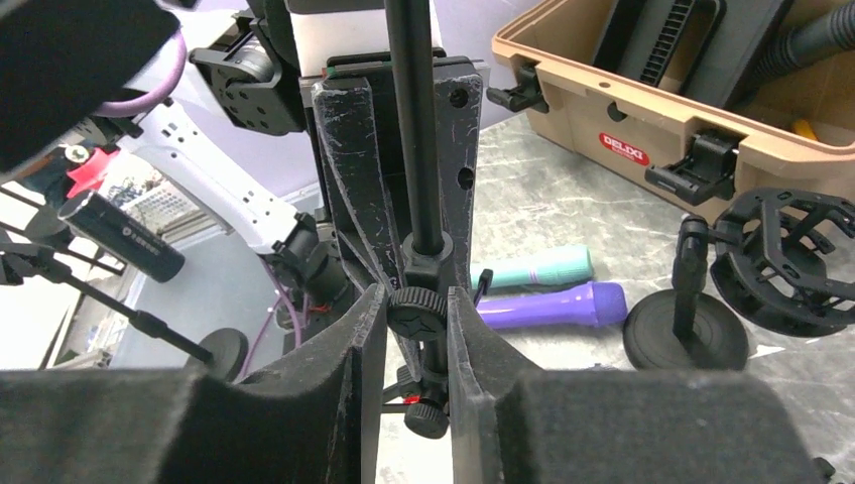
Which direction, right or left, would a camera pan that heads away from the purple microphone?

left

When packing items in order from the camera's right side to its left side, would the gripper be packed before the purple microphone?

no

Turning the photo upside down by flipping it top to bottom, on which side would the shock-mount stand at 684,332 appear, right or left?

right

